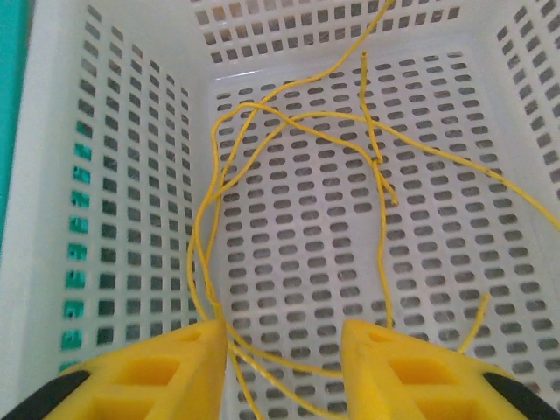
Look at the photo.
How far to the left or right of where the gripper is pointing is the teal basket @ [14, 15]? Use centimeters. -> 11.6 cm to the left
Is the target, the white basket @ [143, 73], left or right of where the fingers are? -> Left
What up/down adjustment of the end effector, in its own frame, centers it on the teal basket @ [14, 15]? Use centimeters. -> 8.3 cm up
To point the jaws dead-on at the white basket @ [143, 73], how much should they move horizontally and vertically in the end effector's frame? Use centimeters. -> 7.5 cm to the left / 5.7 cm up
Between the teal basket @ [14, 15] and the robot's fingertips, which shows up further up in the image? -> The teal basket @ [14, 15]
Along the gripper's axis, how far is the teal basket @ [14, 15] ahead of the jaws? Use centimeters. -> Approximately 9.9 cm
